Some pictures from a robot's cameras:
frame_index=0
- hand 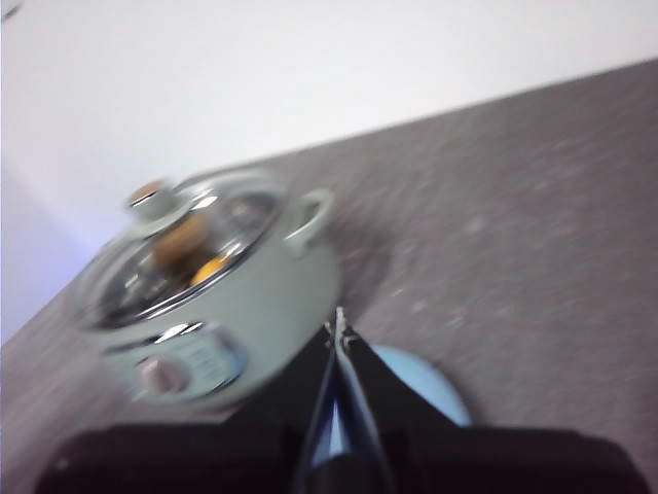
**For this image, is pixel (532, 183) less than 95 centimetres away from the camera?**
yes

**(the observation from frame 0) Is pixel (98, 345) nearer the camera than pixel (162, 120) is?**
yes

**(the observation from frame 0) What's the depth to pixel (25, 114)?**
about 112.5 centimetres

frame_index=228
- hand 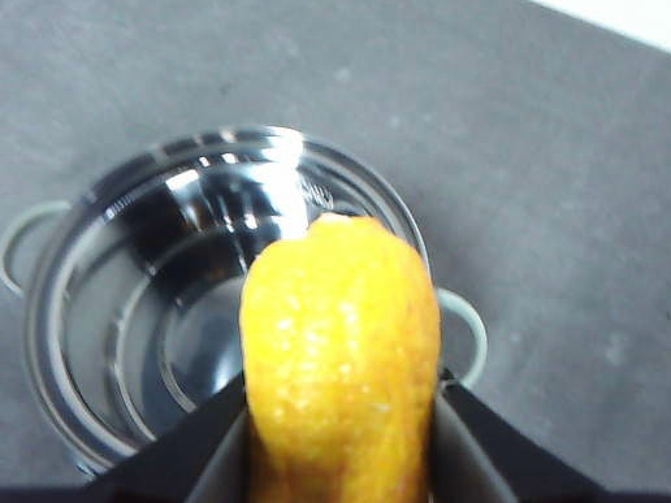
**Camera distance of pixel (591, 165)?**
about 52.8 centimetres

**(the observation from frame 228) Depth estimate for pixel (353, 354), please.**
about 9.5 centimetres

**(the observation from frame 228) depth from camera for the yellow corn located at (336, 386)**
about 9.4 centimetres

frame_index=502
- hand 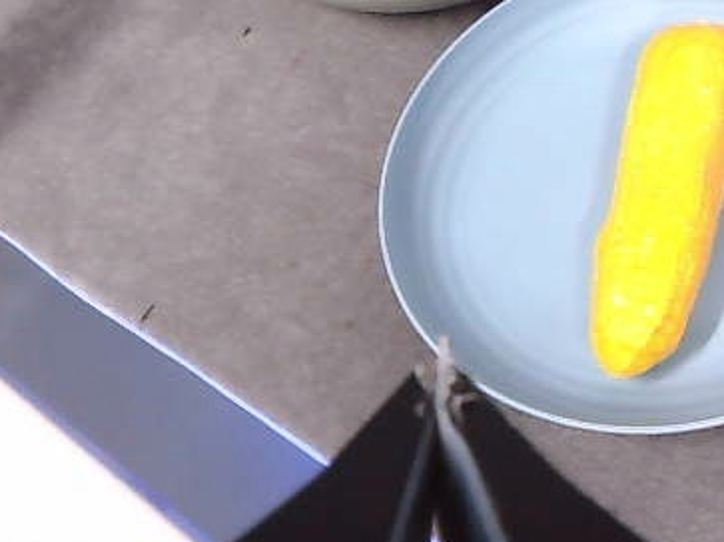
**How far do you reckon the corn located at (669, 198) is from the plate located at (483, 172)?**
about 9.0 centimetres

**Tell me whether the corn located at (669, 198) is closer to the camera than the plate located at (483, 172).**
yes

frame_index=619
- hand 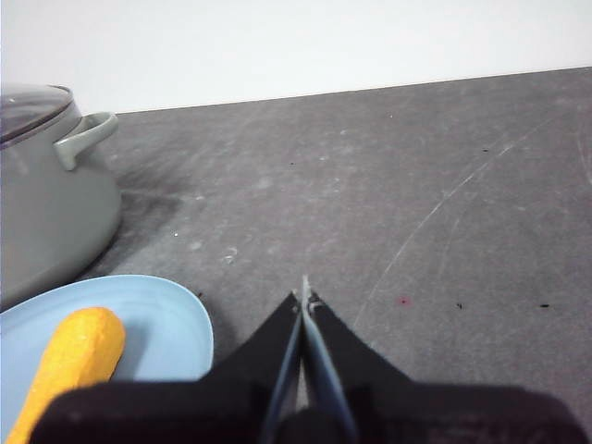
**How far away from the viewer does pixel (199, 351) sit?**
about 27.4 centimetres

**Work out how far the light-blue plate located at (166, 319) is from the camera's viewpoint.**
about 30.6 centimetres

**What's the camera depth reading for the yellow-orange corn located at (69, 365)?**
about 24.0 centimetres

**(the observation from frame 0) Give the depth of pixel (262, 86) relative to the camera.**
about 86.4 centimetres

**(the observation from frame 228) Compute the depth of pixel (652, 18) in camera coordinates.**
about 57.9 centimetres

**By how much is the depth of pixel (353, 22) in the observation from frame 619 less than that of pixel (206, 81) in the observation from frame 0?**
23.4 centimetres

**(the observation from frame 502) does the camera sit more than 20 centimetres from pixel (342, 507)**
no

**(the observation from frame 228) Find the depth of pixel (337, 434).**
about 9.4 centimetres

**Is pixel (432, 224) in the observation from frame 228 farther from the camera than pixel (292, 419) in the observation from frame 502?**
yes

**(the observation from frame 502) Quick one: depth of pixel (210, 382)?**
about 38.1 centimetres

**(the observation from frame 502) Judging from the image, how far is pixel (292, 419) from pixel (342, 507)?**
about 26.7 centimetres

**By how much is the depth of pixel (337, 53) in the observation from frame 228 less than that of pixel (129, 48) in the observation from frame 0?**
28.6 centimetres

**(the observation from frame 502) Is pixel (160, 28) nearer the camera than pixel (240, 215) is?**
no

